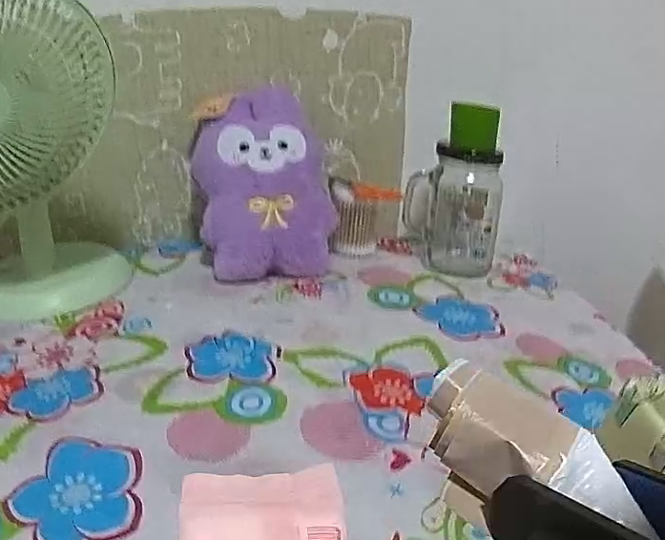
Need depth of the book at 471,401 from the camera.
I don't see a book.
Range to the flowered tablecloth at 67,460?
Around 0.314 m.
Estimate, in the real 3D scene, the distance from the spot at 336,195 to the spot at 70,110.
It's about 0.313 m.
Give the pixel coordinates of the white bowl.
This photo doesn't show any white bowl.
